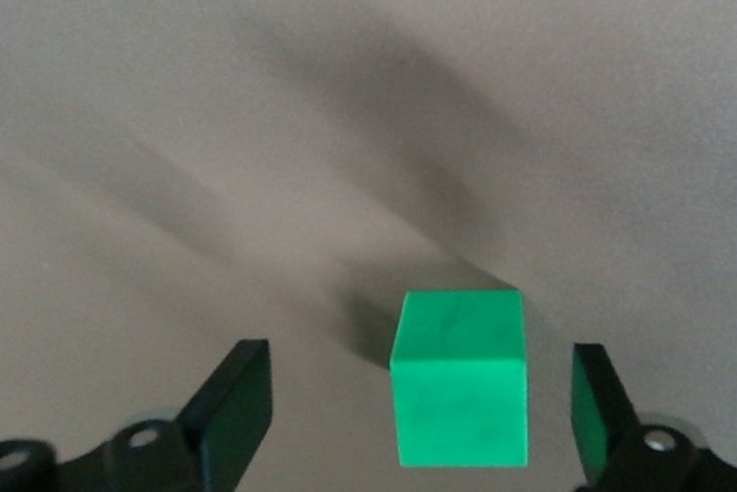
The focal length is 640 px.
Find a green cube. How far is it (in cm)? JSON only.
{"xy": [461, 358], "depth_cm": 14.7}
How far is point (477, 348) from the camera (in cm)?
15.1
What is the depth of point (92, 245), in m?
0.18
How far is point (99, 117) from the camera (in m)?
0.17
